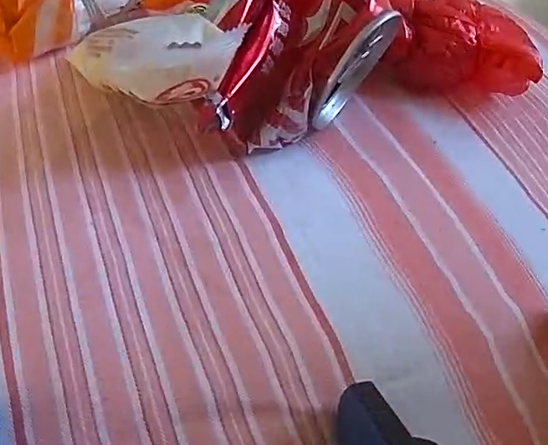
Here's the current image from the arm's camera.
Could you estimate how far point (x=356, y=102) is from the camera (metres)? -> Along the camera's viewing axis, point (x=356, y=102) is 0.190 metres out.
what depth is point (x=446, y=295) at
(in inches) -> The depth of point (x=446, y=295) is 5.5 inches.
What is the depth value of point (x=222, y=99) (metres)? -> Point (x=222, y=99) appears at a camera distance of 0.141 metres.
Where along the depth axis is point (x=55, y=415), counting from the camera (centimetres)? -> Point (x=55, y=415) sits 10.0 centimetres from the camera.
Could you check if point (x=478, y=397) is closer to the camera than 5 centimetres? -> No.
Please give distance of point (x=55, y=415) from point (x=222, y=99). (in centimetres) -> Between point (x=55, y=415) and point (x=222, y=99), the distance is 9.4 centimetres.
